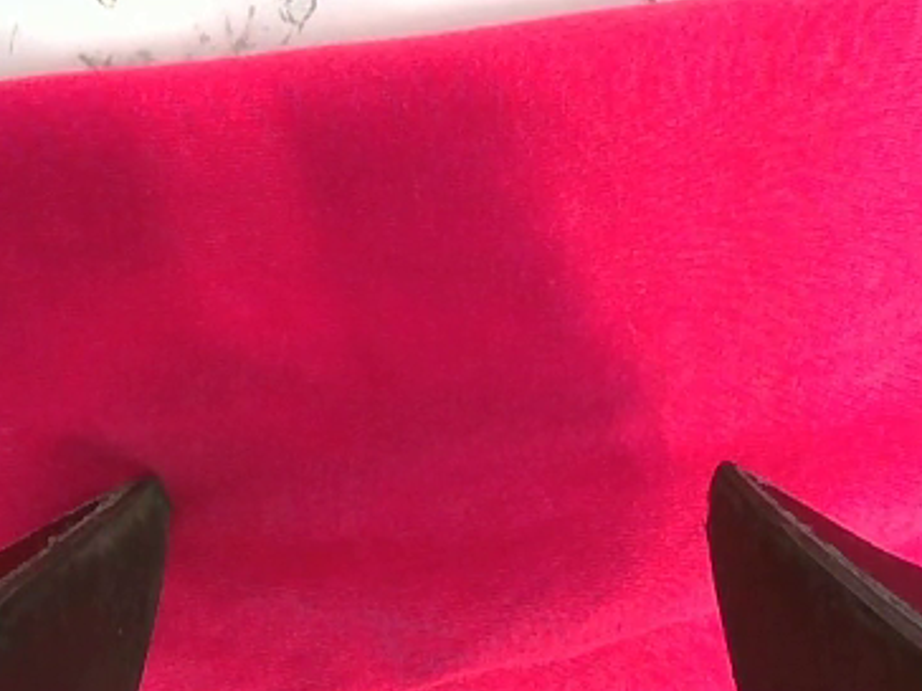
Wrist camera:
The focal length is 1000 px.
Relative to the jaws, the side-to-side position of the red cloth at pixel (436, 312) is 0.1 cm to the right.
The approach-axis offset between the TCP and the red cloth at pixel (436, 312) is 1.6 cm.
